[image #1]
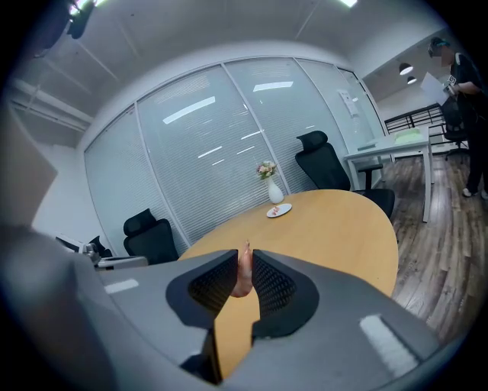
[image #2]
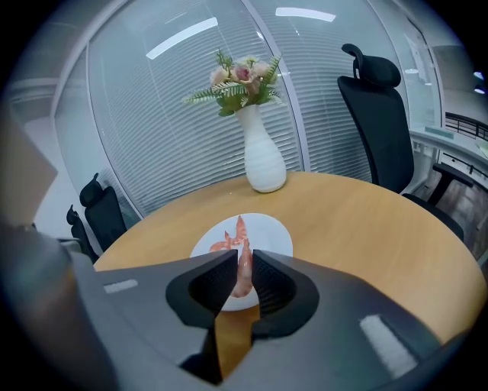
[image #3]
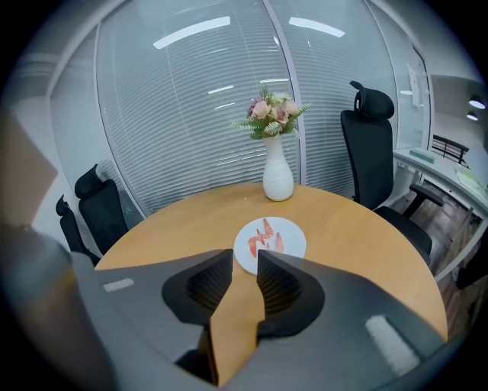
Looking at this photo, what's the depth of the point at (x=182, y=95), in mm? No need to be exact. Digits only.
398
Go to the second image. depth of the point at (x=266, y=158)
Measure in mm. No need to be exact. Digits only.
244
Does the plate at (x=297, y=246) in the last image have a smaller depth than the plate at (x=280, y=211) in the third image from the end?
Yes
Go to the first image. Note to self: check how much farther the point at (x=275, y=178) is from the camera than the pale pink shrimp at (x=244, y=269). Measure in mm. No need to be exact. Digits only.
973
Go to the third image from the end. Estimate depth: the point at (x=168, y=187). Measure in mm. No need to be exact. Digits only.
963
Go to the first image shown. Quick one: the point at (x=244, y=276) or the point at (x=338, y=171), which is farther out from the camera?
point at (x=338, y=171)
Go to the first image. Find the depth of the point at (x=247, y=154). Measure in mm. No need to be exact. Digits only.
1029
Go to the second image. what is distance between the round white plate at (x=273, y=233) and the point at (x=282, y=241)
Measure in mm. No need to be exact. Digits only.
19
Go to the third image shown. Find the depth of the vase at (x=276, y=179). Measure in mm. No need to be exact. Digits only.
336
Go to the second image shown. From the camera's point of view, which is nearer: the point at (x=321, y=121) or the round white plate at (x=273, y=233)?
round white plate at (x=273, y=233)
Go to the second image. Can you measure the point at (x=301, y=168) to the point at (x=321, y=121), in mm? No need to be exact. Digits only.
242
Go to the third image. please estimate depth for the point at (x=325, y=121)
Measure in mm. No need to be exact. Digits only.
473
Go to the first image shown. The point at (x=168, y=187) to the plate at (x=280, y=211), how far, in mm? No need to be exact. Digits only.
986
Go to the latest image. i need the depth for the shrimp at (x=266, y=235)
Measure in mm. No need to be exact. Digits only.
251
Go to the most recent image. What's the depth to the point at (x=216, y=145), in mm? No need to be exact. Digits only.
525
